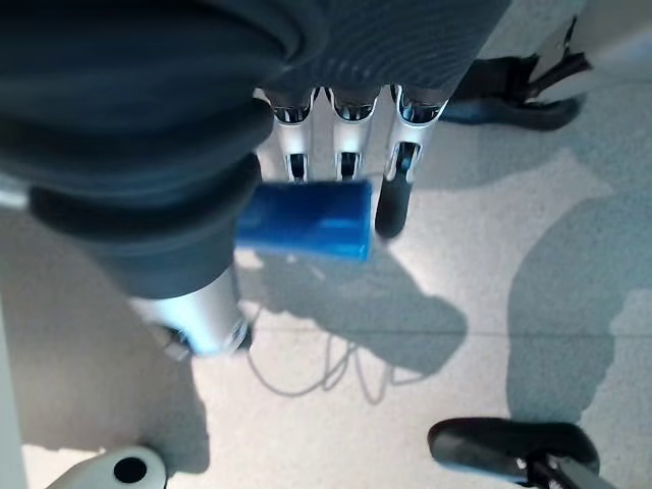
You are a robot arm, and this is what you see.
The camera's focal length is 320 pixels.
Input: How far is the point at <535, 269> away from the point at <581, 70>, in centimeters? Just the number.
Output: 26.2
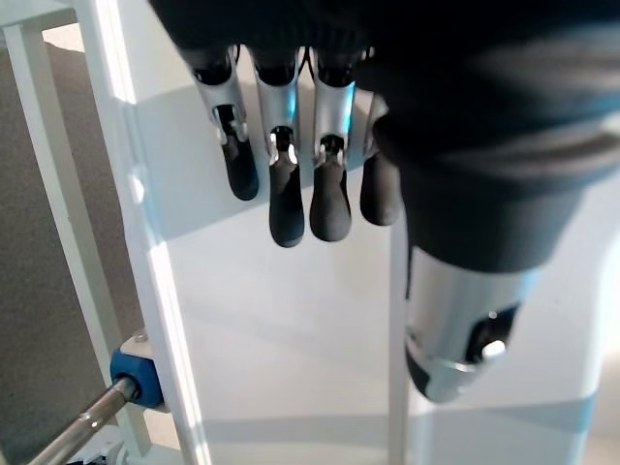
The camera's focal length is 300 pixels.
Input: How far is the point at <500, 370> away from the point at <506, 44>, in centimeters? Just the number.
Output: 14.9
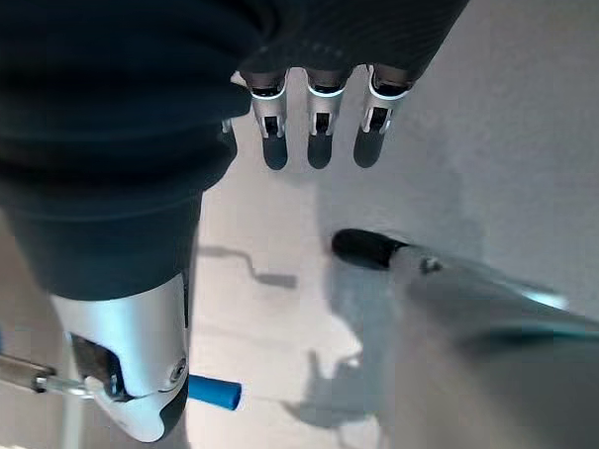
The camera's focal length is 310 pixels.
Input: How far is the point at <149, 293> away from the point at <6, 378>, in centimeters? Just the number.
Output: 30.1
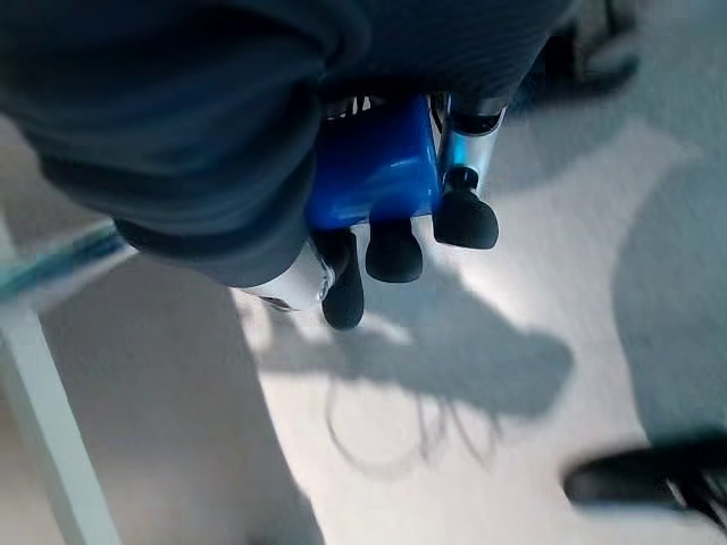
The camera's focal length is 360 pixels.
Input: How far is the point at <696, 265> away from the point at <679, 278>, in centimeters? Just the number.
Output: 2.4
